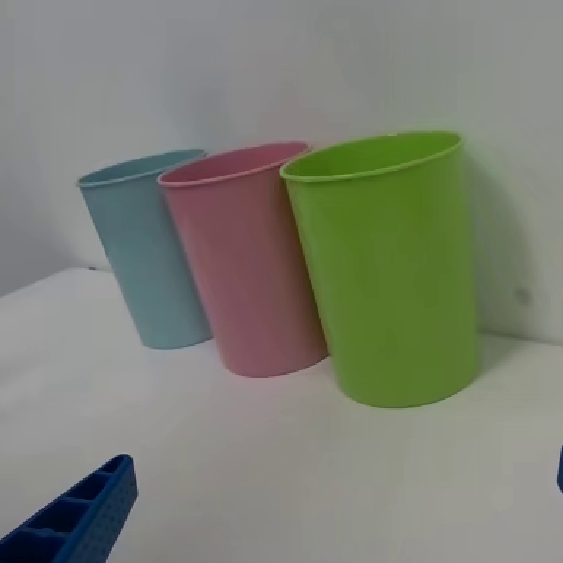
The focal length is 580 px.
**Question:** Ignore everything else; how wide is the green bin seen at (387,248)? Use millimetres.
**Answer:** ~143 mm.

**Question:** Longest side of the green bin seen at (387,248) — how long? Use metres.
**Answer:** ~0.264 m.

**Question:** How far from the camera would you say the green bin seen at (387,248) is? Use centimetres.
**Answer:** ~46.3 cm.

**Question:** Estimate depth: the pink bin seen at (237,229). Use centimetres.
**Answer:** ~55.2 cm.

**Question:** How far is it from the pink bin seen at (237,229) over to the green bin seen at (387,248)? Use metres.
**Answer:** ~0.166 m.

